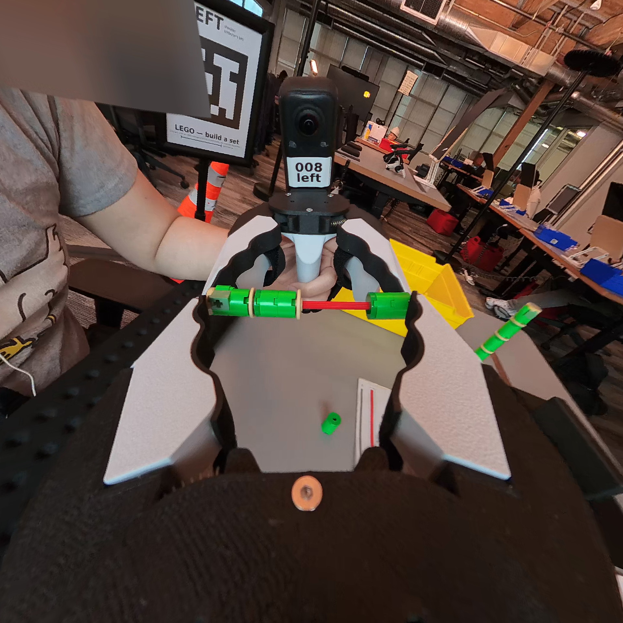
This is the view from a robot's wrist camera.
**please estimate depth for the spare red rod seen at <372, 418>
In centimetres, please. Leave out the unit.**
34.3

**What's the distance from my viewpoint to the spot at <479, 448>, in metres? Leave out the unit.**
0.061

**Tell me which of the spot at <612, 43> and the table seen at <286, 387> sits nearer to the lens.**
table seen at <286, 387>

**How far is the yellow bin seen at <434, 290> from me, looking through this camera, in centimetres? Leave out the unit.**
60.1

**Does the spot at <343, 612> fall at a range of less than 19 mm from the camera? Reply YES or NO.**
NO

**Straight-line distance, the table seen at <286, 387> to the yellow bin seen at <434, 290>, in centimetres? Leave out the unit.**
43.9

